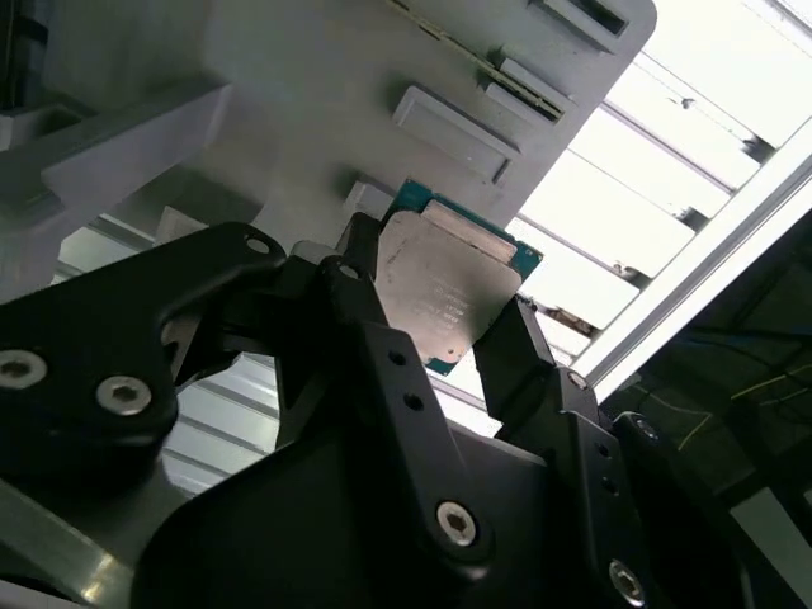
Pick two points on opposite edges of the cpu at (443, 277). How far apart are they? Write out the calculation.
Actual span ≈ 4.5 cm
Edges: (380, 227), (495, 319)
Span in the image = √((495 - 380)² + (319 - 227)²) = 147 px
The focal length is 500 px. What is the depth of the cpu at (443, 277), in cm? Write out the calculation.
Distance = focal length × actual span / span in the image = 500 × 4.5 / 147 = 15.3 cm
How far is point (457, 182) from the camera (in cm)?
23.5
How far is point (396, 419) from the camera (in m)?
0.07
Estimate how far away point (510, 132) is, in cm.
22.3
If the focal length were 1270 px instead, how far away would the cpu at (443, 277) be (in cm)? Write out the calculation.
Distance = focal length × actual span / span in the image = 1270 × 4.5 / 147 = 38.9 cm
